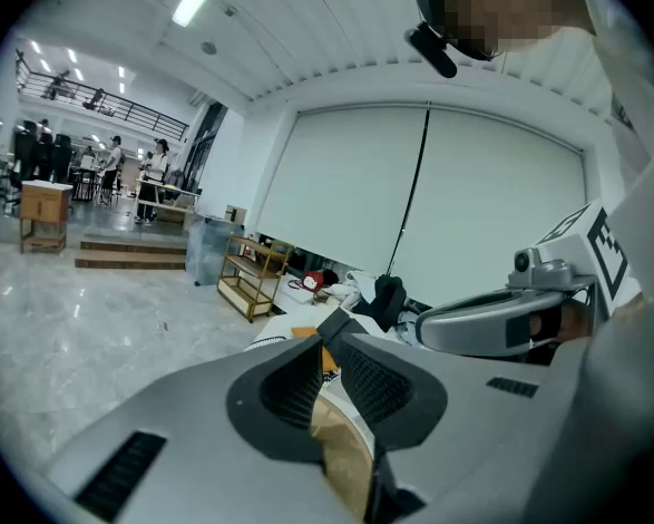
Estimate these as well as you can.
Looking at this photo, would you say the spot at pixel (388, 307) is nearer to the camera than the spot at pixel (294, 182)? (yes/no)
Yes.

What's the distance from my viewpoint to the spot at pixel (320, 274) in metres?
Looking through the camera, the spot at pixel (320, 274) is about 1.67 m away.

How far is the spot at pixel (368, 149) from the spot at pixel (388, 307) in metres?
Measured point to point, the spot at pixel (368, 149) and the spot at pixel (388, 307) are 1.48 m apart.

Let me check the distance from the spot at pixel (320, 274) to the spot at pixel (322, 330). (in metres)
Between the spot at pixel (320, 274) and the spot at pixel (322, 330), the distance is 0.65 m.

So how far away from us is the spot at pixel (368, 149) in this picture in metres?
The estimated depth of the spot at pixel (368, 149) from the camera is 1.45 m.

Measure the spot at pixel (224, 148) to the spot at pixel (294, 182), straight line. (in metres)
A straight line from the spot at pixel (224, 148) to the spot at pixel (294, 182) would be 1.95 m long.

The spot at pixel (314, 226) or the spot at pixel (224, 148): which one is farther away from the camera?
Measured from the camera, the farther of the spot at pixel (314, 226) and the spot at pixel (224, 148) is the spot at pixel (224, 148).

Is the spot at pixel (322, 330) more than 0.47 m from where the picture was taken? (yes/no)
Yes.

